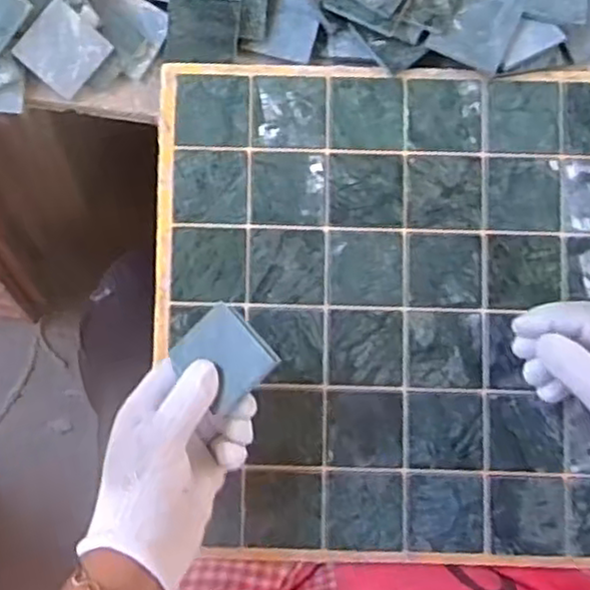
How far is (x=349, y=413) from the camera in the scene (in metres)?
0.469

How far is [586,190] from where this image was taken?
0.487 m

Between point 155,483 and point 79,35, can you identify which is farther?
point 79,35

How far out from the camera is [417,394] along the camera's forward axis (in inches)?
18.64

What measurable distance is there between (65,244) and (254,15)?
0.525 m

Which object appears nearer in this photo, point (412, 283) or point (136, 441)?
point (136, 441)

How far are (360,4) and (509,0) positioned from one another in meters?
0.102

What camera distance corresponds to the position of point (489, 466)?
1.574 ft

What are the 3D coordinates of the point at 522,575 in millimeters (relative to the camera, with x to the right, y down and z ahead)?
(142, 177, 478)

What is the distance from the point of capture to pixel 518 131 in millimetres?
479

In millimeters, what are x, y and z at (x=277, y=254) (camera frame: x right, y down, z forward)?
(-12, -27, 465)

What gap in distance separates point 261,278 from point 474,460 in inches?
7.12

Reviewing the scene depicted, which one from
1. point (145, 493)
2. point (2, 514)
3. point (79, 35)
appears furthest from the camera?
point (2, 514)

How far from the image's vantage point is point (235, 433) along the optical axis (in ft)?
1.321

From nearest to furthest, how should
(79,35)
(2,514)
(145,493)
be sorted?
(145,493)
(79,35)
(2,514)

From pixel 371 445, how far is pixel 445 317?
97 mm

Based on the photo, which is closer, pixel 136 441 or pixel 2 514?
pixel 136 441

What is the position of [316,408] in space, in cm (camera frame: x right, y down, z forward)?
(1.3, 7.4, 47.0)

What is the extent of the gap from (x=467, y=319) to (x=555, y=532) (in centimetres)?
14.5

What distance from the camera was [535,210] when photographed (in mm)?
483

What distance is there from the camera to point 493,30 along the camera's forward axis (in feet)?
1.510

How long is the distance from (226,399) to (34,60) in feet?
0.861

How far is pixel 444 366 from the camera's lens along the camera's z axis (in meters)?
0.474
